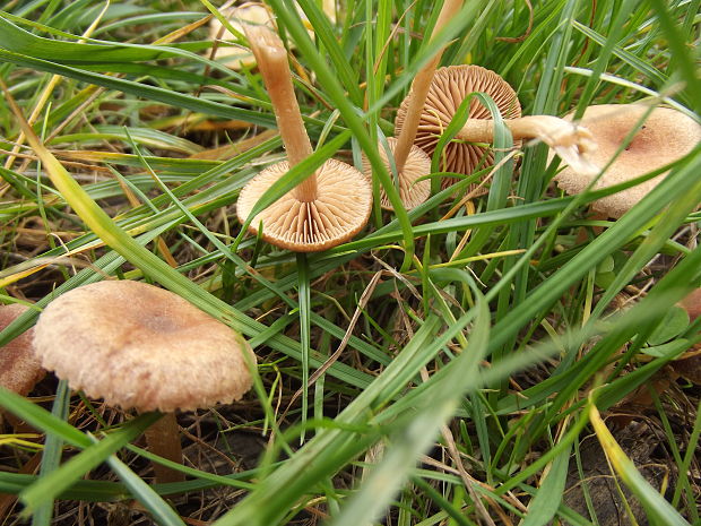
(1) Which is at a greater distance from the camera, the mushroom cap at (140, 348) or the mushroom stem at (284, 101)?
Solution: mushroom stem
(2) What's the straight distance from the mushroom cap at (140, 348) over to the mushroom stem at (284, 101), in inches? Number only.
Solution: 2
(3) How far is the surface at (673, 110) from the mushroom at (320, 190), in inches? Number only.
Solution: 3
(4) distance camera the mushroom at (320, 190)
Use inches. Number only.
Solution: 6
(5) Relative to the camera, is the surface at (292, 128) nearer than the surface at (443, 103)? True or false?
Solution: true
